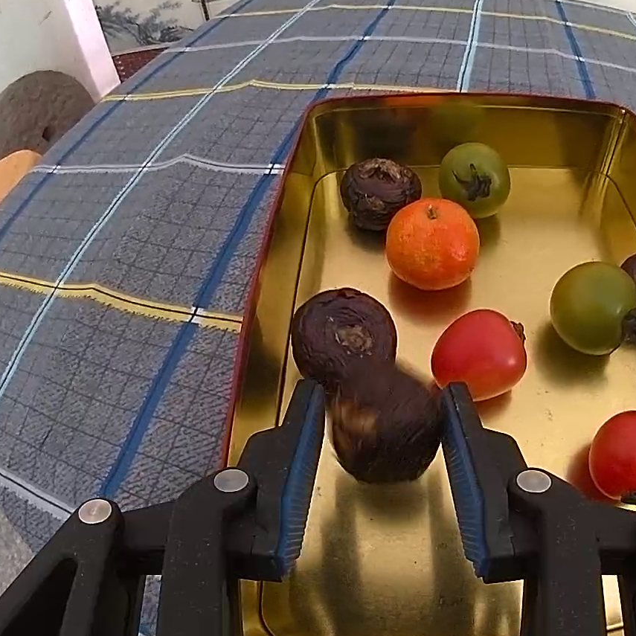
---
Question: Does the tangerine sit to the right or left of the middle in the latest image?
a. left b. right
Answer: b

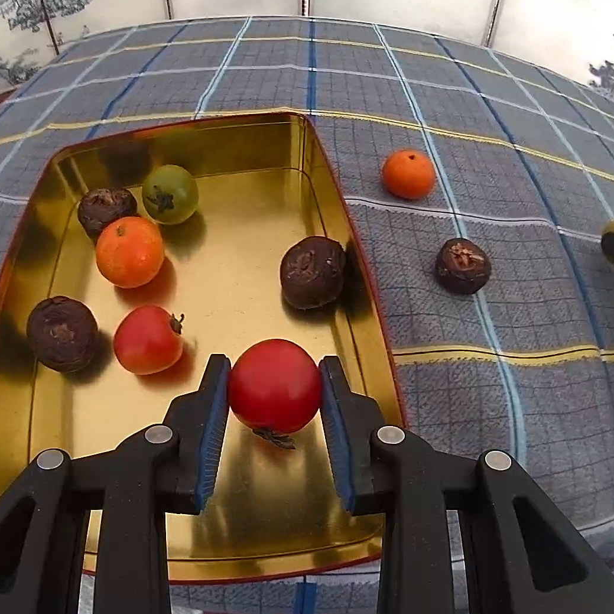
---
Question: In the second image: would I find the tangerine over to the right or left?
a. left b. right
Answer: a

